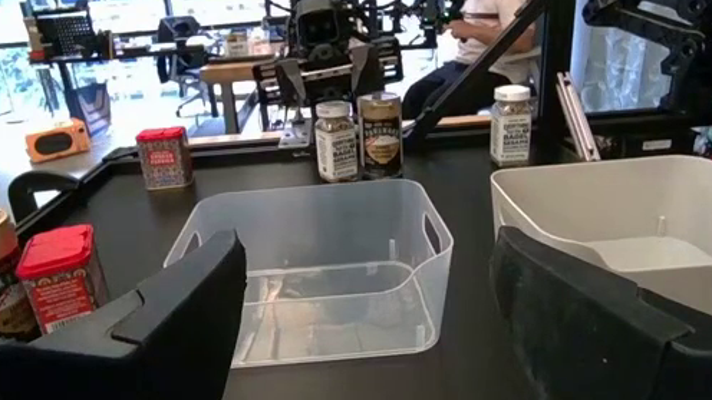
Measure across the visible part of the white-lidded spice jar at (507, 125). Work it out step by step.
Real size: about 5.2 cm
Edges: (491, 125), (530, 125)
Apparent size = 530 - 491 = 39 px
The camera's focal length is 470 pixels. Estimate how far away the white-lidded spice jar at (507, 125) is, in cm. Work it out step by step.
Depth = focal length * real size / apparent size = 470 * 5.2 / 39 = 62.7 cm
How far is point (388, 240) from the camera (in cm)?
44.4
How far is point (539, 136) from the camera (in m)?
0.753
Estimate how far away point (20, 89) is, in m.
3.370
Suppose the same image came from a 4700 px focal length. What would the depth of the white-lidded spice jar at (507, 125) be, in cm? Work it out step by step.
Depth = focal length * real size / apparent size = 4700 * 5.2 / 39 = 626.7 cm
